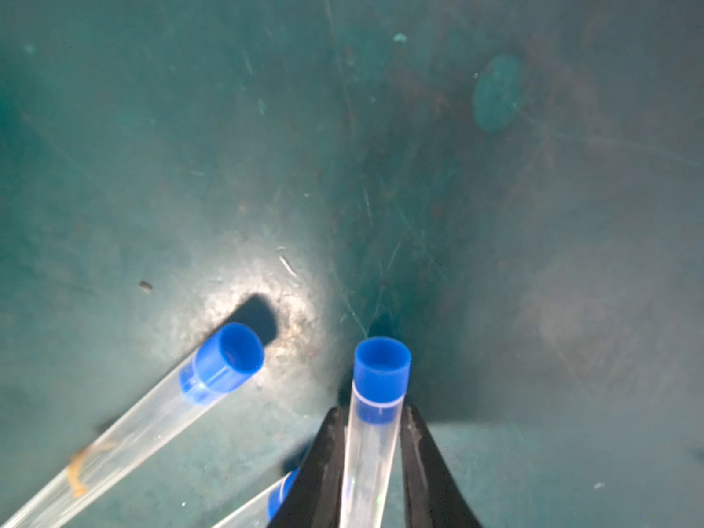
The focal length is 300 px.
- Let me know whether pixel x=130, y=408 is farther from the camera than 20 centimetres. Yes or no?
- no
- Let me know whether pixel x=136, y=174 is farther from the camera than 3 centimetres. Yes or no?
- yes
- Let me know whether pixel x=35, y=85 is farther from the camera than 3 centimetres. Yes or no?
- yes
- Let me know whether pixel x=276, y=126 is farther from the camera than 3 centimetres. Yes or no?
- yes
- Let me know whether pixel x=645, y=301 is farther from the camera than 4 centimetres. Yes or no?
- yes
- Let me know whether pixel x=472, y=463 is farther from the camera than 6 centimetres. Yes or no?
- yes
